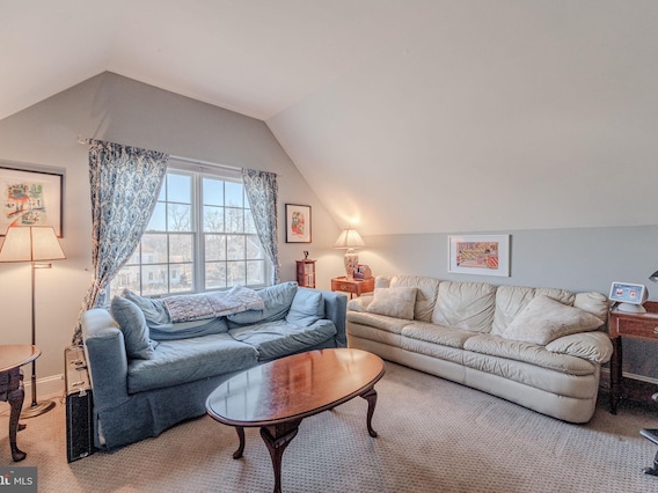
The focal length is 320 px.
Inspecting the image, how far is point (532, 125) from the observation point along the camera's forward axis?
2540mm

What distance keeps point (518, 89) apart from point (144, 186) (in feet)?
10.9

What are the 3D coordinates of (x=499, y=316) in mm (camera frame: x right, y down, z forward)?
(1739, 714, 3286)

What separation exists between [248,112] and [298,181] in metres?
1.08

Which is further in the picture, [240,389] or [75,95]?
[75,95]

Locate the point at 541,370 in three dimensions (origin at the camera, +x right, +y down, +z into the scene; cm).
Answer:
(156, 91, 237)

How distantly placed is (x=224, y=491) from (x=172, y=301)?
1784mm

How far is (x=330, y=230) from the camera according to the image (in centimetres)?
493

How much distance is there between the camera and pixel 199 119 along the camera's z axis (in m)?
3.57

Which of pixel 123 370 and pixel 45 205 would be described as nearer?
pixel 123 370

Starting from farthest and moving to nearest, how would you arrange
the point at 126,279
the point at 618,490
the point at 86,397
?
1. the point at 126,279
2. the point at 86,397
3. the point at 618,490

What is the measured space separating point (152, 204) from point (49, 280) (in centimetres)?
105

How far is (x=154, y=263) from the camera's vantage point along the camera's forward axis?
132 inches

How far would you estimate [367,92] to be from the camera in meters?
2.96

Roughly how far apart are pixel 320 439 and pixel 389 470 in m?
0.50

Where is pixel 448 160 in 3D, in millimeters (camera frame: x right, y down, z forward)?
(1197, -862, 3222)

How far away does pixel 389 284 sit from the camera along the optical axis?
4.35 m

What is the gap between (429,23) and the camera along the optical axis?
214 cm

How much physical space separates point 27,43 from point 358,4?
2.00 meters

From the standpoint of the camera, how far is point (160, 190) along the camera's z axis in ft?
10.9

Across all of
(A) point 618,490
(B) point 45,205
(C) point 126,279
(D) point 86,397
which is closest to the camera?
(A) point 618,490

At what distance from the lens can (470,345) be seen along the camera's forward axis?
2.82 m
